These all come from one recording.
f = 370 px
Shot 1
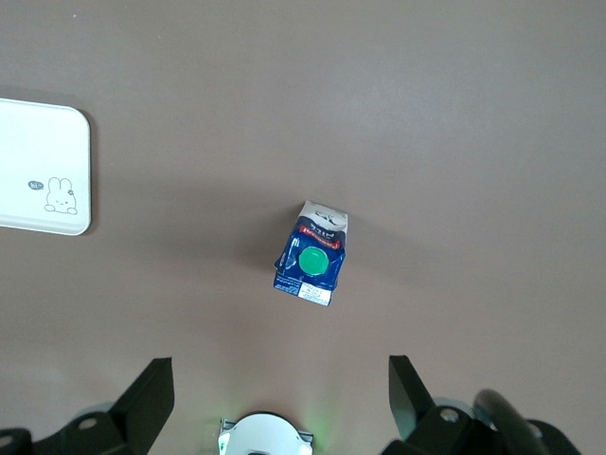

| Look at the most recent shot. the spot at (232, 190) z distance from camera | 0.625 m |
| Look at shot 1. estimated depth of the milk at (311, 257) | 0.430 m |
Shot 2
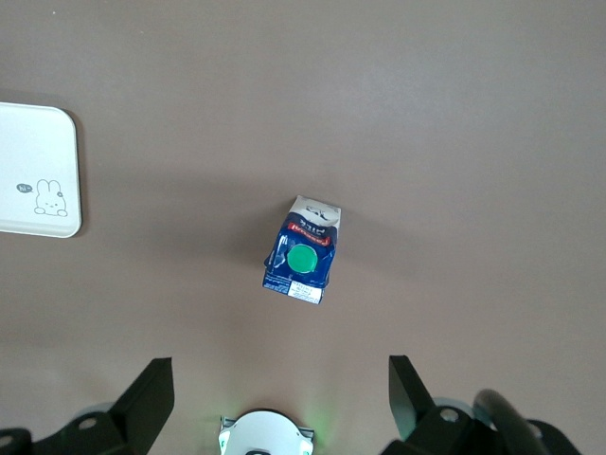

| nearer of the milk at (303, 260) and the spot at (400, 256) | The milk at (303, 260) |
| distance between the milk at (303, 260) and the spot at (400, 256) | 0.263 m |
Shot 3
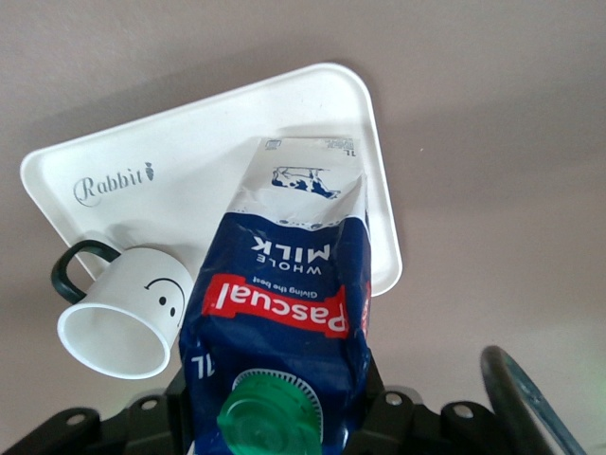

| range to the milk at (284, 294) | 0.129 m |
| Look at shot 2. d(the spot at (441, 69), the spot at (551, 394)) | 0.616 m |
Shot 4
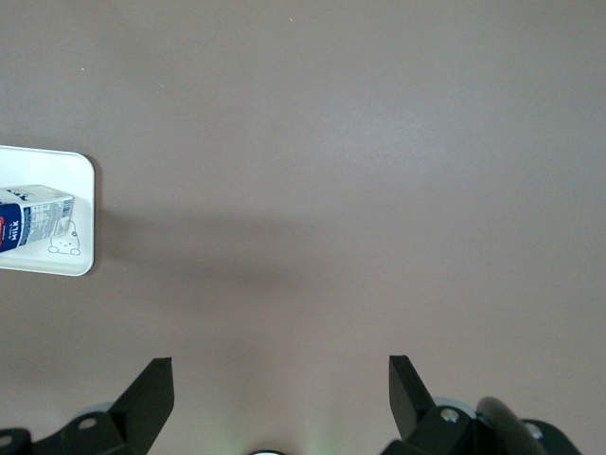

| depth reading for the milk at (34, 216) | 0.572 m |
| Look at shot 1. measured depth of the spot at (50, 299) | 0.699 m |
